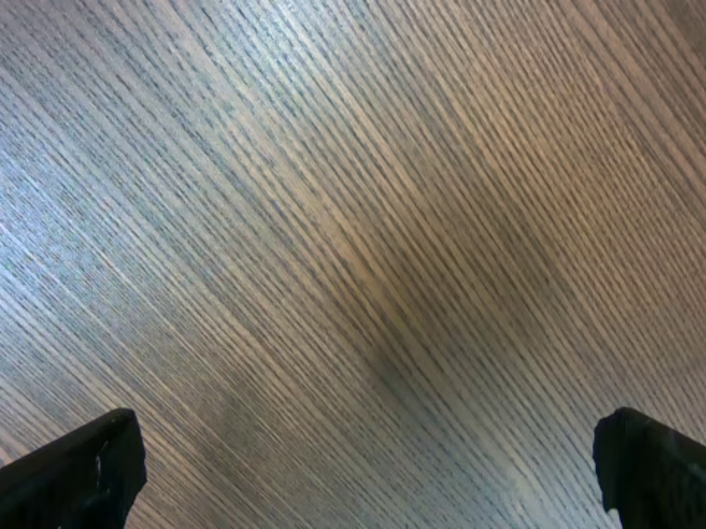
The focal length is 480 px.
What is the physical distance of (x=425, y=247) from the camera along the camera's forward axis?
0.145m

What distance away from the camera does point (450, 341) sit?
151mm

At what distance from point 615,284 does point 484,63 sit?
7.9cm

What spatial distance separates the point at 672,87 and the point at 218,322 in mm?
153

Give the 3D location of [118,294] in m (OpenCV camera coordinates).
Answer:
(-0.072, 0.009, 0.150)

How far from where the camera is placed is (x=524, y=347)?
15.0 centimetres

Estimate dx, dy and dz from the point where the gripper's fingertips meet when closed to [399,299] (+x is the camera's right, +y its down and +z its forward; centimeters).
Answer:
(1.0, -2.3, 5.3)

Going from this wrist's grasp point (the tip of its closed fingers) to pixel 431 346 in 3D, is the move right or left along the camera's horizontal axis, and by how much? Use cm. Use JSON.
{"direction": "right", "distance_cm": 2.1}

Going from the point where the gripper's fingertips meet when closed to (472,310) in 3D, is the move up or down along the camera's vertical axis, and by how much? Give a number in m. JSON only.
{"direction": "up", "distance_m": 0.019}

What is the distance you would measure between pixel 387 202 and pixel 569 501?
0.123 meters

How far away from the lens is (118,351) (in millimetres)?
154

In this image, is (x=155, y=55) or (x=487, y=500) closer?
(x=155, y=55)

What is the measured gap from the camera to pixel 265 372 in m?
0.154

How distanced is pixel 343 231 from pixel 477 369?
6.2 centimetres

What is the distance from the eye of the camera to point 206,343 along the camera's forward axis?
153 millimetres

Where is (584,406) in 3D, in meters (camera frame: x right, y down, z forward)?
(0.077, 0.047, 0.154)

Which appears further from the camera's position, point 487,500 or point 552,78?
point 487,500

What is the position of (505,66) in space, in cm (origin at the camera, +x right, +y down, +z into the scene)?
(4.3, -5.6, 13.3)

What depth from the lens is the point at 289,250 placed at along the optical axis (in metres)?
0.146

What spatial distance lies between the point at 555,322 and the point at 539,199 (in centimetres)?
4.0

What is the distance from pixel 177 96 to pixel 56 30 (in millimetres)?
36

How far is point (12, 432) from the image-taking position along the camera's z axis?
16.1 centimetres

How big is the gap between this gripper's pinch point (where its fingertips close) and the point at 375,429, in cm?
6.6

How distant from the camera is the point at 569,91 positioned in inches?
5.28
